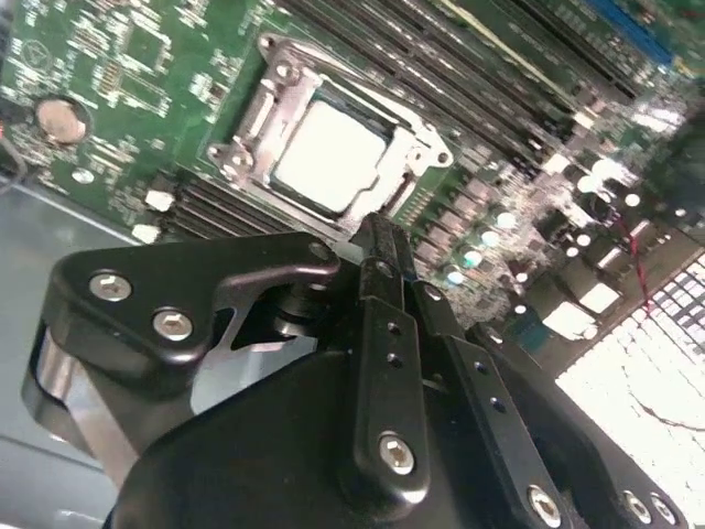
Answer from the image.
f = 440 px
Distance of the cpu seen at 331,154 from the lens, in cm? ~20.4 cm
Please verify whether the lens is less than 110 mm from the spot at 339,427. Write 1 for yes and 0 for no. 1
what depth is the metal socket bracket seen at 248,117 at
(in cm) ~19.9 cm
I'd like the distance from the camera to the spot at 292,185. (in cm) ~21.3 cm
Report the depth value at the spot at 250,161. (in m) ~0.209 m
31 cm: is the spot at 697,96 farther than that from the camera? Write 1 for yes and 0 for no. 0
